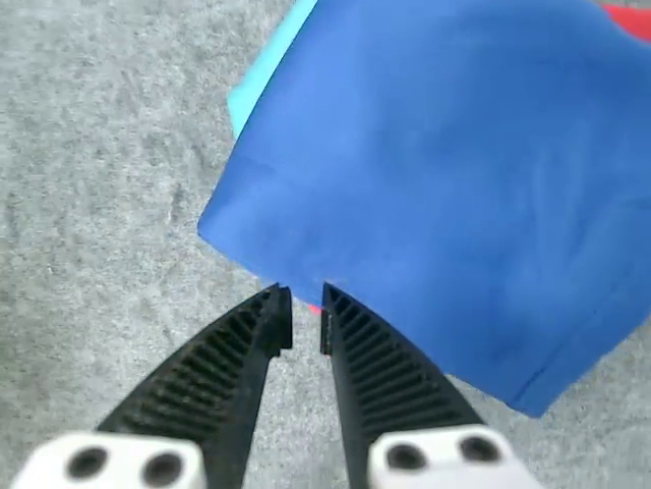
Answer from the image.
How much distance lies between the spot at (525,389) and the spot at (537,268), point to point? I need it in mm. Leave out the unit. 53
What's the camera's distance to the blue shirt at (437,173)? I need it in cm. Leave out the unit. 18.1
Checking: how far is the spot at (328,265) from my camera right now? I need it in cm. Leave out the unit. 18.8
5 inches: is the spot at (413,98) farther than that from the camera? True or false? true
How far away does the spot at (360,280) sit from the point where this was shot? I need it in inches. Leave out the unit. 7.4
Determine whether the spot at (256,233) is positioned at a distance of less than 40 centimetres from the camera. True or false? true
